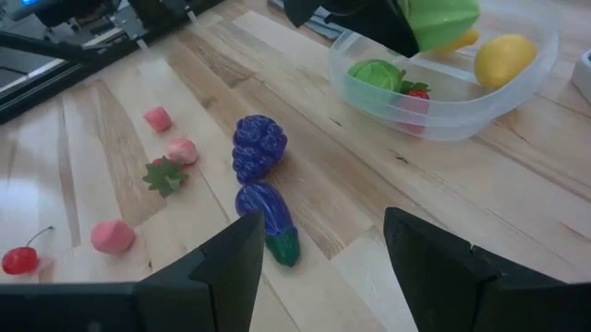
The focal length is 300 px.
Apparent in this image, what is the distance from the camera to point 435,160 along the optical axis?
24.8 cm

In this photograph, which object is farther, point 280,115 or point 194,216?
point 280,115

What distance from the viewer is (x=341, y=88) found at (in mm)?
270

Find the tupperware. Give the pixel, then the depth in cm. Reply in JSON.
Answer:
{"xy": [517, 88], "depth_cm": 21.2}

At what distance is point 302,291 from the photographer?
211mm

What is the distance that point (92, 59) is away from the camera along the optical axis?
53.0cm

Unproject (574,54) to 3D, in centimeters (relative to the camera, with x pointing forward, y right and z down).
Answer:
(27.6, 25.8, -10.4)

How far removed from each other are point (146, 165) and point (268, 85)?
174 mm

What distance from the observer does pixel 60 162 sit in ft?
1.28

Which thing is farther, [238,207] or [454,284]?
[238,207]

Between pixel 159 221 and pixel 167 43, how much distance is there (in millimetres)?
387

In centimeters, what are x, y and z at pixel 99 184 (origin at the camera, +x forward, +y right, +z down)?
(34.2, -22.6, 2.0)

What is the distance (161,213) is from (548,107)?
0.36 meters

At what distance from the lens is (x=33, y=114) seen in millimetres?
503

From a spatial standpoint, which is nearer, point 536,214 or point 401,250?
point 401,250

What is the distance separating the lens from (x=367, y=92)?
0.803ft

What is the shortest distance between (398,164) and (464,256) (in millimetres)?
195

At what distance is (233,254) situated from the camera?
0.07 meters

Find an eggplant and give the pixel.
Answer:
(268, 219)
